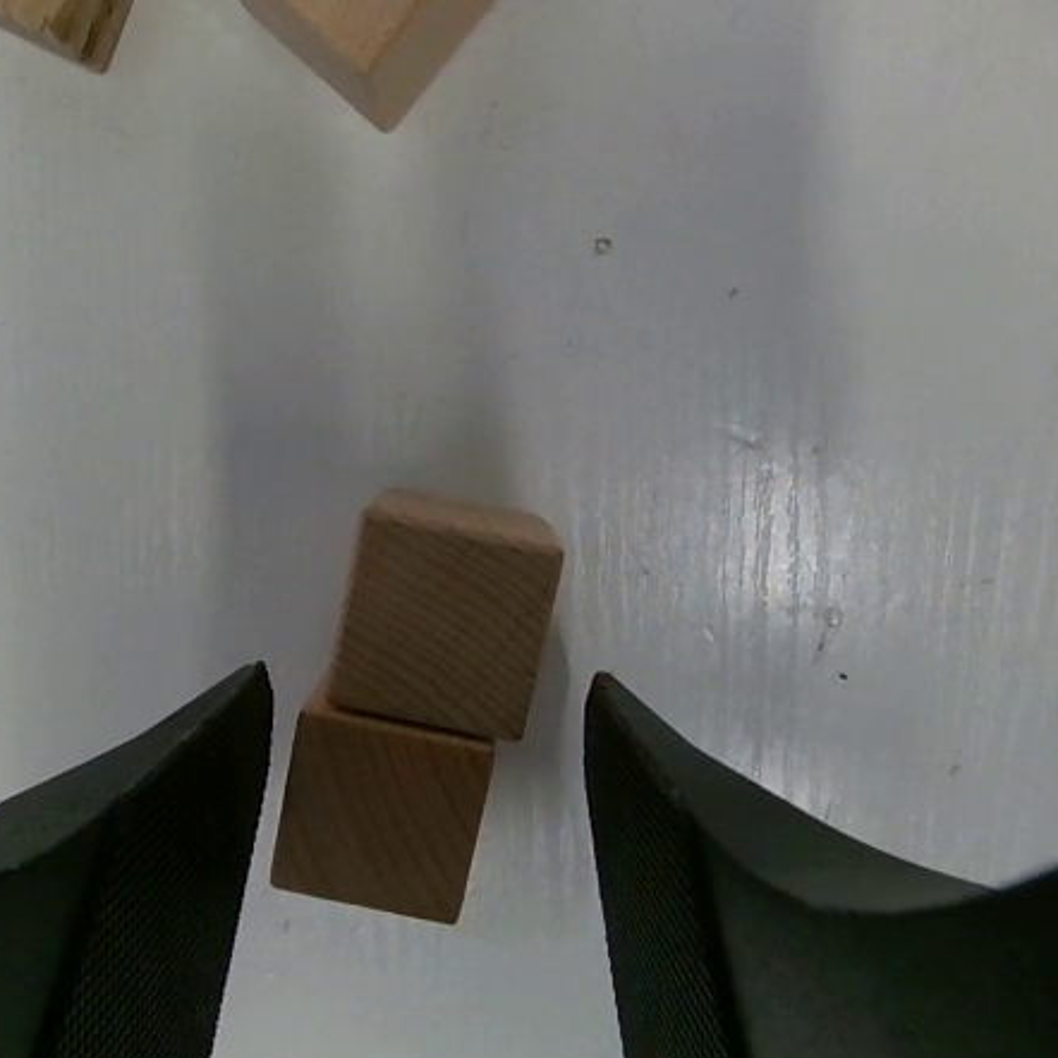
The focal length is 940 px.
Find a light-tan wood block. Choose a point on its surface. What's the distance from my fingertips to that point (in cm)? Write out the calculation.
Where the fingertips would meet: at (423, 691), depth ≈ 14.9 cm
Light-tan wood block: at (455, 580), depth ≈ 13.0 cm
Ahead = object depth − fingertip depth = 13.0 − 14.9 = -1.9 cm
Right of the fingertips ≈ 0.5 cm
Down from the fingertips ≈ -1.8 cm
Total distance = √(ahead² + right² + down²) = √((-1.9)² + 0.5² + (-1.8)²) = 2.7 cm
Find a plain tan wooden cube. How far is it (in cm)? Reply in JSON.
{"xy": [377, 49], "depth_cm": 12.1}
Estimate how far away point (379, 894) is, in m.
0.137
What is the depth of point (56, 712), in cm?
17.0
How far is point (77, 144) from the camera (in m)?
0.151
